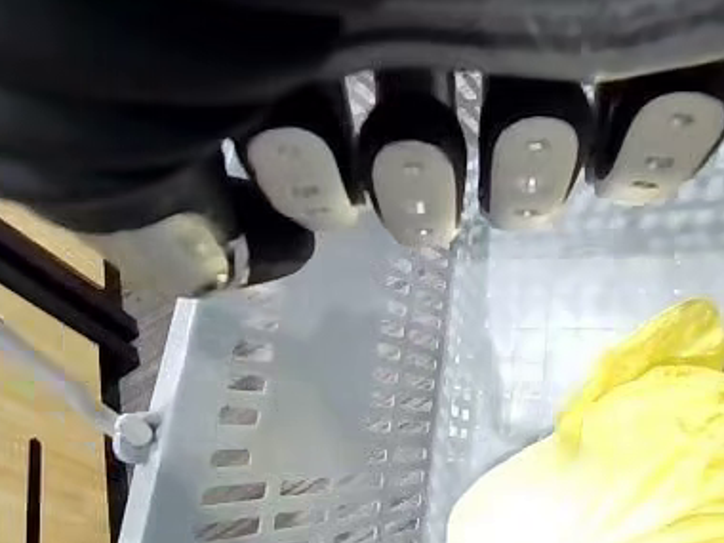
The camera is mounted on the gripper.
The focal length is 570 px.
<question>Tell me the distance from the camera to pixel 500,153.
1) 3.2 inches
2) 0.3 inches
3) 1.5 inches
4) 0.7 inches</question>
<answer>1</answer>
<question>From this vantage point, how far off is pixel 646,147?
1) 26.2 inches
2) 3.1 inches
3) 12.8 inches
4) 6.3 inches</question>
<answer>2</answer>
<question>Of pixel 210,500 and pixel 496,294, which has the smaller depth?
1) pixel 496,294
2) pixel 210,500</question>
<answer>2</answer>
